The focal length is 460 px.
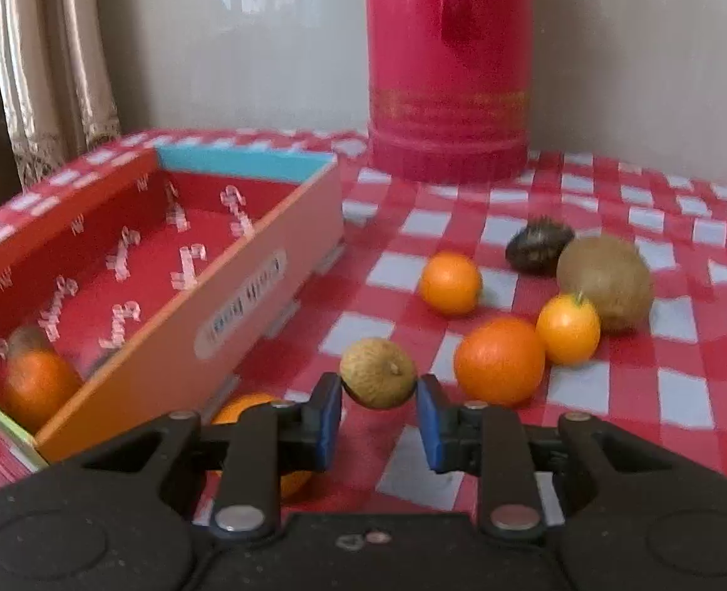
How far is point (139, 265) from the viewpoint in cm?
29.9

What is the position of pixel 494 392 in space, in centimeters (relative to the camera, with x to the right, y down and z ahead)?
(5.2, 3.9, 17.7)

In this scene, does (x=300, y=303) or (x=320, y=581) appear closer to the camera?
(x=320, y=581)

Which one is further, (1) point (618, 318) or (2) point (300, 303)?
(2) point (300, 303)

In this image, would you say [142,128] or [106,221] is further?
[142,128]

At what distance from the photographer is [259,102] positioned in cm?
56.4

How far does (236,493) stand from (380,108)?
36.4cm

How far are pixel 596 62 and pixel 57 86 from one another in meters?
0.73

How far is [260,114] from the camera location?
0.57 metres

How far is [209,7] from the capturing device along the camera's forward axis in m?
0.51

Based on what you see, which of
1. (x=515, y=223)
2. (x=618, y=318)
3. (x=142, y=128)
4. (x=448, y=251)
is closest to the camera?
(x=618, y=318)

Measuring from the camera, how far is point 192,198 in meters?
0.35

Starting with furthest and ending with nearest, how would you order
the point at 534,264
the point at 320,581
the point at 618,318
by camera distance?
the point at 534,264, the point at 618,318, the point at 320,581

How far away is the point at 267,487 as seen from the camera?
6.6cm

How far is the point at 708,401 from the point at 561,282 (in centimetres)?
10.1

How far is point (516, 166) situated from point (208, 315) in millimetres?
301

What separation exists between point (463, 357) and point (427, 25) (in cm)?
25.2

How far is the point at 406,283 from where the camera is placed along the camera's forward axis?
0.27 meters

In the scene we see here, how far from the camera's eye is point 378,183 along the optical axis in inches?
14.91

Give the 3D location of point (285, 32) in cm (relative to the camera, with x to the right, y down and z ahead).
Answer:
(-9.8, -31.8, 49.7)

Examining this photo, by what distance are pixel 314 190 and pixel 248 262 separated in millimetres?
69

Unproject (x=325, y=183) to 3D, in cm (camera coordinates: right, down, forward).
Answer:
(-2.2, -6.6, 27.0)

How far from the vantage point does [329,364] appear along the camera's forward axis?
22.4cm
